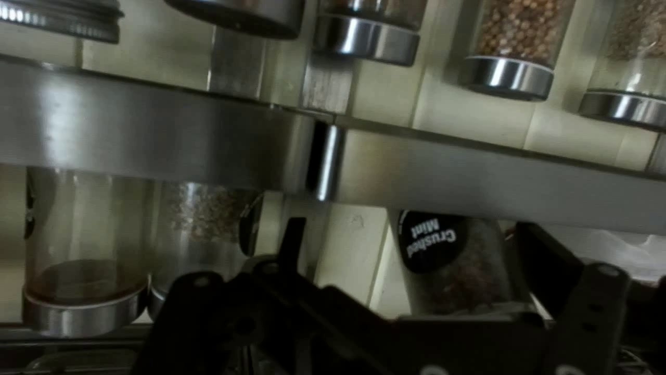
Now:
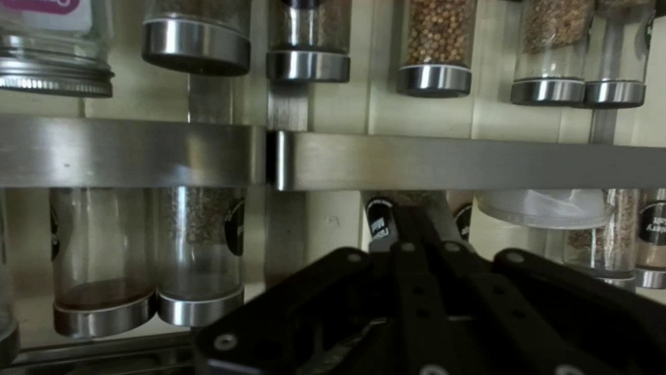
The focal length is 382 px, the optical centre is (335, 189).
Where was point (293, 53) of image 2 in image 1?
[353, 20]
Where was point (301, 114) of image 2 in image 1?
[341, 93]
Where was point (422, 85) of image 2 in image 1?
[492, 82]
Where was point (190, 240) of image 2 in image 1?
[196, 235]
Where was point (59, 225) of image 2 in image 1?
[37, 199]
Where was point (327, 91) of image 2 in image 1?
[375, 70]
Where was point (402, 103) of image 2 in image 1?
[457, 97]
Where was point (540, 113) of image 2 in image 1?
[603, 129]
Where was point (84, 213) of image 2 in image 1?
[70, 184]
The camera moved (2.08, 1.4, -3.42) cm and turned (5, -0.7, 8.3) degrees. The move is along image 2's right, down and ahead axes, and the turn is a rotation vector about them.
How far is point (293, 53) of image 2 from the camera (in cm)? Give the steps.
In image 1: (353, 20)
Lens distortion: small
With the camera's turn undone = (353, 20) rotated by (-5, 0.7, -8.3) degrees = (336, 57)
Parallax in x = 336 − 293 = 43 px
Pixels from centre = 336 − 335 = 1 px
Depth = (focal length × move right − pixels from centre × move ahead) ÷ parallax = (382 × 2.08 − 1 × (-3.42)) ÷ 43 = (794.56 − (-3.42)) ÷ 43 = 797.98 ÷ 43 = 18.6 cm
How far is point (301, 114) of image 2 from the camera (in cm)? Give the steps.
In image 1: (341, 93)
Lens distortion: small
With the camera's turn undone = (341, 93) rotated by (-5, 0.7, -8.3) degrees = (334, 127)
Parallax in x = 334 − 301 = 33 px
Pixels from centre = 334 − 335 = -1 px
Depth = (focal length × move right − pixels from centre × move ahead) ÷ parallax = (382 × 2.08 − (-1) × (-3.42)) ÷ 33 = (794.56 − 3.42) ÷ 33 = 791.14 ÷ 33 = 24.0 cm
